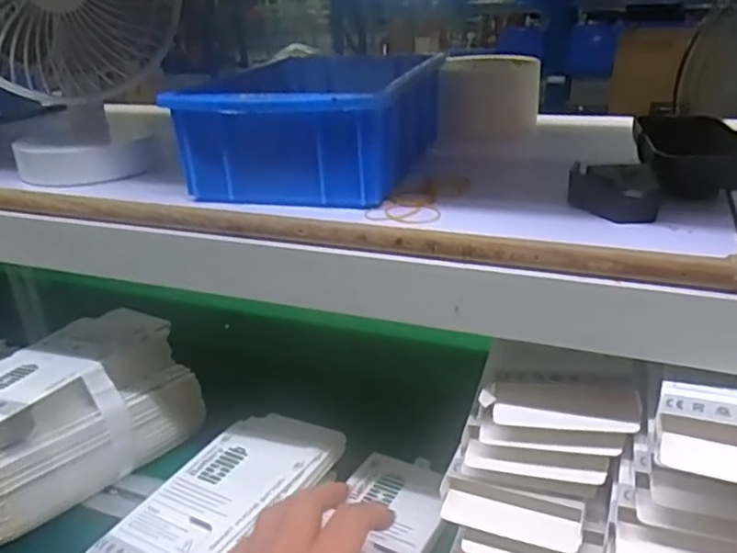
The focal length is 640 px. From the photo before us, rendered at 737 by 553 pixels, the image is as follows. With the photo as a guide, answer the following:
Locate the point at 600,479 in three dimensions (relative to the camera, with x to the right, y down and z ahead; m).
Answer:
(0.124, 0.109, 0.343)

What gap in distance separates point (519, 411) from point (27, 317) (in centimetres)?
88.1

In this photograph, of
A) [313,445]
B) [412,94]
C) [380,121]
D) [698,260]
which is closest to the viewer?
[698,260]

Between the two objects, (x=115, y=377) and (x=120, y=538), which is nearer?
(x=120, y=538)

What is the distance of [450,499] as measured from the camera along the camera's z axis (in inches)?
14.53

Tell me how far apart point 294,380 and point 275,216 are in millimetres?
563

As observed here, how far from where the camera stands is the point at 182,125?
1.203 ft

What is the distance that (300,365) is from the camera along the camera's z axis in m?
0.891

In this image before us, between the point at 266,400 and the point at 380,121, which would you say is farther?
the point at 266,400

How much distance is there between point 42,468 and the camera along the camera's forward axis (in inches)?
17.56

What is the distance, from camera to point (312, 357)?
2.910 ft

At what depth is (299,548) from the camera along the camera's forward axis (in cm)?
32.9

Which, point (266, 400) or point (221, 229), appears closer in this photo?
point (221, 229)

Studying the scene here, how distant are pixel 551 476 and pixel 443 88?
296mm

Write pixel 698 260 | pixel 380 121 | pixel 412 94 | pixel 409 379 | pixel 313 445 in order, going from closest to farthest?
pixel 698 260, pixel 380 121, pixel 412 94, pixel 313 445, pixel 409 379

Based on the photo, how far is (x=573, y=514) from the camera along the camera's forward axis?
13.66 inches

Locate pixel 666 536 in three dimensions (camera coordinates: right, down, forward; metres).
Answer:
(0.141, 0.123, 0.305)

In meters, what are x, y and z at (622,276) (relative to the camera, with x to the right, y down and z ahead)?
(0.117, 0.000, 0.296)

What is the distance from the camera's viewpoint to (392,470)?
477 mm

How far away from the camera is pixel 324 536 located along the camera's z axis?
333 mm

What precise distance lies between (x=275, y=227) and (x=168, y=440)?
25.0 centimetres

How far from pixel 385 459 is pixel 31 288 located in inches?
28.39

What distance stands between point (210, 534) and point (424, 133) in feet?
0.976
